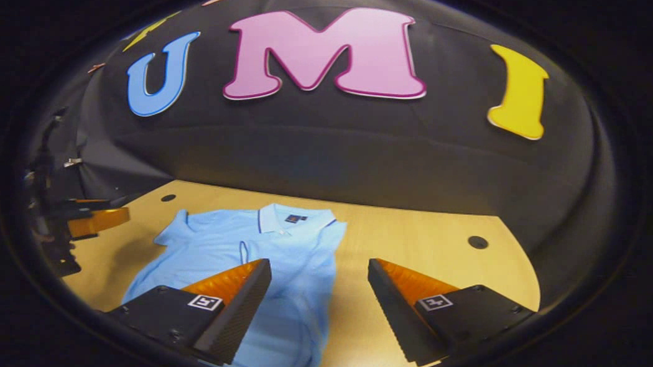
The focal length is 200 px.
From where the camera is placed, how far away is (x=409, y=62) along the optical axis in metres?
0.264

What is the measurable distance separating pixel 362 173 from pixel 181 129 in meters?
0.508

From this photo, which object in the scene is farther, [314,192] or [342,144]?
[314,192]

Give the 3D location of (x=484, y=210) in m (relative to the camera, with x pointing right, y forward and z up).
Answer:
(0.418, 0.418, -0.068)

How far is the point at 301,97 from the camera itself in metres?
0.348

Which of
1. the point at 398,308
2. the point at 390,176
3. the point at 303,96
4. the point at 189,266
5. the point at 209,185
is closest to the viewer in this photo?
the point at 398,308

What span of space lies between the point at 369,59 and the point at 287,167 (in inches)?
12.78

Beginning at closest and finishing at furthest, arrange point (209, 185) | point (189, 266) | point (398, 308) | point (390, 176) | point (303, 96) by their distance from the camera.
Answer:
1. point (398, 308)
2. point (189, 266)
3. point (303, 96)
4. point (390, 176)
5. point (209, 185)

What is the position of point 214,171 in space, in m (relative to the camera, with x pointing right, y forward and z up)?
(-0.334, 0.553, 0.048)

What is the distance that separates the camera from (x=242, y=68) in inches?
12.37

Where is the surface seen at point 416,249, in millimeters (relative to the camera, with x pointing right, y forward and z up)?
(170, 338, -134)

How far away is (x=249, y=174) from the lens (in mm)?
530

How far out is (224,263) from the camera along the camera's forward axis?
28.5 cm

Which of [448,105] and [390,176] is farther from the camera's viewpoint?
[390,176]

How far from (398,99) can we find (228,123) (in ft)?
1.188

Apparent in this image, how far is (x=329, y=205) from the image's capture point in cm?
50.4

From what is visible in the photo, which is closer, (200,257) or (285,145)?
(200,257)

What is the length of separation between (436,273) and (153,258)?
1.776 ft

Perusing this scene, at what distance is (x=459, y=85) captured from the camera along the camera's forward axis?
26.6 cm

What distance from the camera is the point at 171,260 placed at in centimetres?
27.1

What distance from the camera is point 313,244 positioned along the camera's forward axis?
0.358 metres

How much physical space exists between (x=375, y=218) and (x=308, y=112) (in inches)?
11.45

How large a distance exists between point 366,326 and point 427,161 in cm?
35.2
